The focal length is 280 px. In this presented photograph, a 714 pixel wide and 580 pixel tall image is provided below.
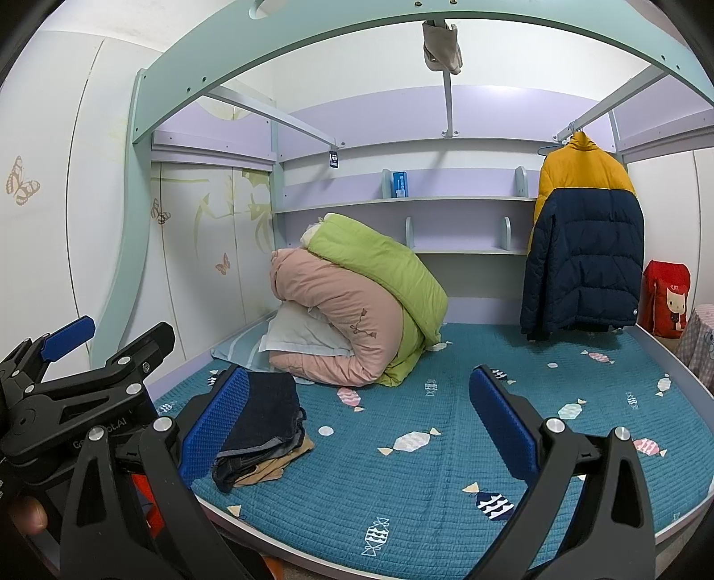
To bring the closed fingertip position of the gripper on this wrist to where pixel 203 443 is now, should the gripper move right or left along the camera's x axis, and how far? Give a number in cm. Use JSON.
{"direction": "left", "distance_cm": 5.2}

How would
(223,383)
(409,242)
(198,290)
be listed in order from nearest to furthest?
(223,383)
(198,290)
(409,242)

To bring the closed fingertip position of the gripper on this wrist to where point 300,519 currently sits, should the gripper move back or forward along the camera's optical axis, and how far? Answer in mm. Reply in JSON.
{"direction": "forward", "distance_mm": 262}

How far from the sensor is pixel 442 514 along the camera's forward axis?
0.381 metres

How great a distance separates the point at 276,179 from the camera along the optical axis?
133.7cm

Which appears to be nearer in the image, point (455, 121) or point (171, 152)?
point (171, 152)

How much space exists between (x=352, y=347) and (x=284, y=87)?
1442 millimetres

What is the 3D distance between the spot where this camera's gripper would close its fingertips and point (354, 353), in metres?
0.746

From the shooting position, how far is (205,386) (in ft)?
2.673

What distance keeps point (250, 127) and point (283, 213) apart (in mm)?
497

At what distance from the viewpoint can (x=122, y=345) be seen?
622 mm

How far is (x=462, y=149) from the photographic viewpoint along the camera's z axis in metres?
1.073

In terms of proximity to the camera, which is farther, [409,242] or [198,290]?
[409,242]

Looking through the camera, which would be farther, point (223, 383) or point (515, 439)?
point (223, 383)

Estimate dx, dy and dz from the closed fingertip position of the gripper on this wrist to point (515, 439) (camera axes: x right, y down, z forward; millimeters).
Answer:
(52, 13, -58)

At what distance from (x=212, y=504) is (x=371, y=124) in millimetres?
1503

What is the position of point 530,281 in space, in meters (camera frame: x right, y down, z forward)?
(0.623, -0.038, 0.847)

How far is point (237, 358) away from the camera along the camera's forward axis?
969 millimetres

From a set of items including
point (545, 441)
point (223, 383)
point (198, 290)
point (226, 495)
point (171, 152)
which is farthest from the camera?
point (198, 290)

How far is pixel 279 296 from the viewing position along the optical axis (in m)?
1.006

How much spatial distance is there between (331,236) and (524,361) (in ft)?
2.768

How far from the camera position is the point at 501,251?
3.273 feet

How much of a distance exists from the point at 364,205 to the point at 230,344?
844mm

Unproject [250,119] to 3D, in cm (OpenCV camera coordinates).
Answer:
(-52.0, -84.1, 108.3)

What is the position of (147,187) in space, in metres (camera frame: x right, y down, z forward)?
(-0.674, -0.338, 0.650)

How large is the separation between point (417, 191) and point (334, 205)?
384mm

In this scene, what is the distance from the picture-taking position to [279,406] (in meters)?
0.603
